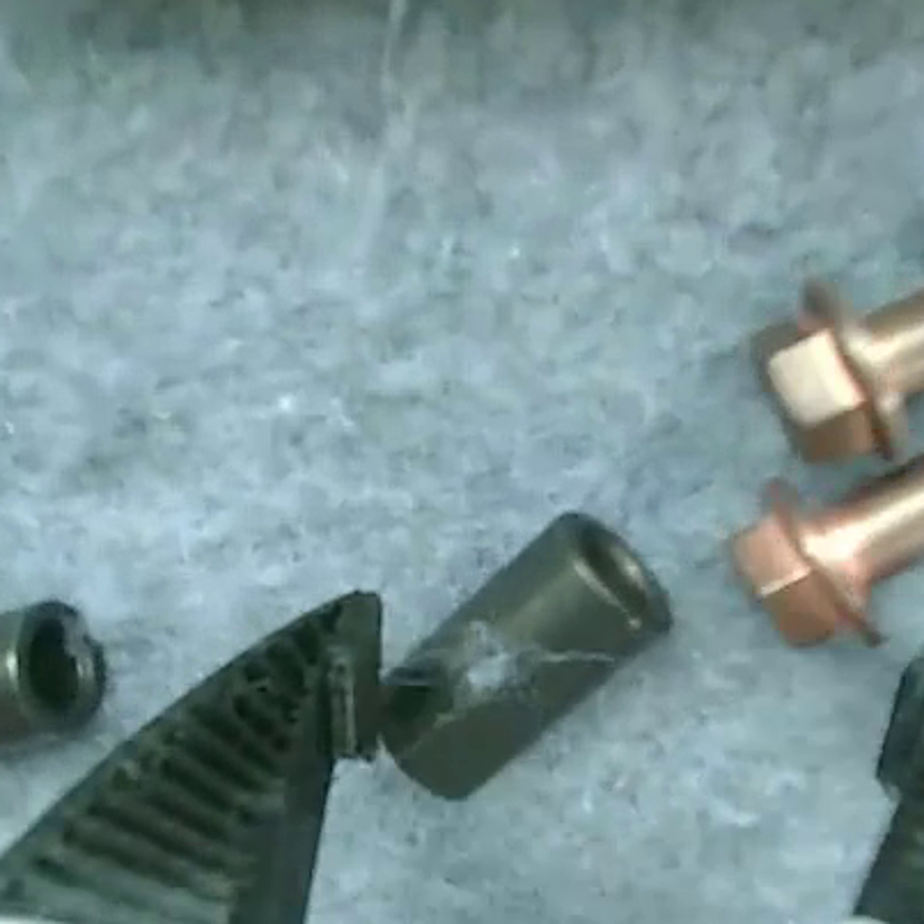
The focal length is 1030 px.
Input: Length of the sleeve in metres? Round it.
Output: 0.04 m
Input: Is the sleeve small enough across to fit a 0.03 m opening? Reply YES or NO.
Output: YES
